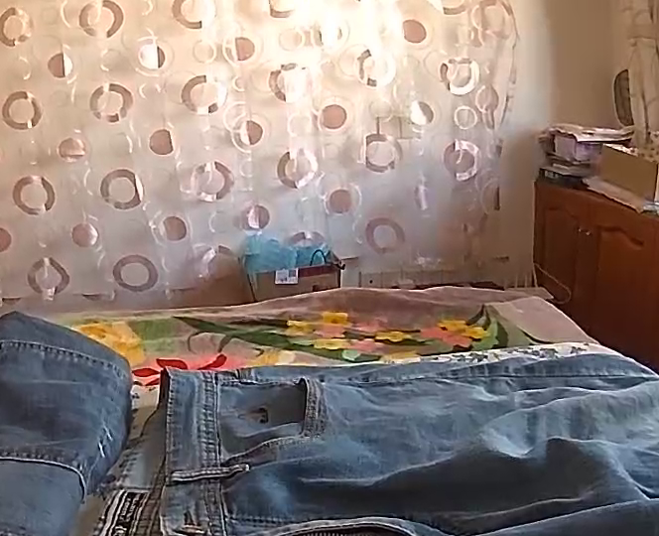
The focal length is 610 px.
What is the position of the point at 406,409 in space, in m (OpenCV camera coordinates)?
(0.060, 0.107, 0.458)

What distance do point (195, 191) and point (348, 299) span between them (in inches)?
32.86

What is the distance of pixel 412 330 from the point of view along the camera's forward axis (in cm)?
142.8

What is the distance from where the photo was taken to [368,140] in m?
2.232

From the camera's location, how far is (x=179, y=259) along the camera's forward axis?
2.187 m

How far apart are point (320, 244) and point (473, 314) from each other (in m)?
0.872

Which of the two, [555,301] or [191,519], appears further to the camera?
[555,301]

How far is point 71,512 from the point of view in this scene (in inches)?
12.74

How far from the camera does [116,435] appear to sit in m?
0.420

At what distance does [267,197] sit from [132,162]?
50.0 cm

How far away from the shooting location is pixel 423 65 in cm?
218.0

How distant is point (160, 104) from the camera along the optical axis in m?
2.050

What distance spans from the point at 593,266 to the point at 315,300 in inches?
44.19

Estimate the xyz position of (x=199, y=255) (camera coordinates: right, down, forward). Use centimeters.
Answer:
(-46.9, -5.1, 220.4)

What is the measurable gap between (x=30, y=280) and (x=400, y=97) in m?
1.521

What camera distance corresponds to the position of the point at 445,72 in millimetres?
2197

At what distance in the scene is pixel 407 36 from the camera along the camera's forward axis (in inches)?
84.66

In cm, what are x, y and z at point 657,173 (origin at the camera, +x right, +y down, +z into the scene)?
(103.1, -34.5, 171.9)

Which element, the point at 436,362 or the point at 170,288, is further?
the point at 170,288

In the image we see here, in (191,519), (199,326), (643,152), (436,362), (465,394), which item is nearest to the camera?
(191,519)

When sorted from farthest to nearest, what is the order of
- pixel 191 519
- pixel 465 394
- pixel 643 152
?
pixel 643 152, pixel 465 394, pixel 191 519

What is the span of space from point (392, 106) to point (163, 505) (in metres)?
2.037
